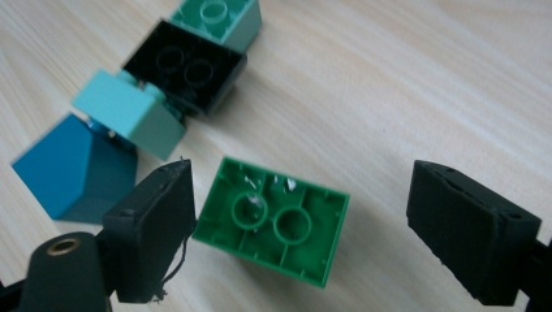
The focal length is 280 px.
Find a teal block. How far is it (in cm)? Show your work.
Location: (126, 107)
Endpoints: (118, 133), (149, 83)
Size in pixels = sqrt((149 - 118)^2 + (133 - 83)^2) = 59 px
Physical size: about 2.4 cm
Distance = focal length * physical size / size in pixels = 280 * 2.4 / 59 = 11.4 cm
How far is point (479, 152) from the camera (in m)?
0.122
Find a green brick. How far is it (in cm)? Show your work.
Location: (272, 216)
Endpoints: (258, 263), (287, 175)
Size in pixels = sqrt((287 - 258)^2 + (263 - 175)^2) = 93 px
Physical size: about 3.1 cm
Distance = focal length * physical size / size in pixels = 280 * 3.1 / 93 = 9.3 cm
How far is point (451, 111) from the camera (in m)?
0.129
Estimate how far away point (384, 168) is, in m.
0.124
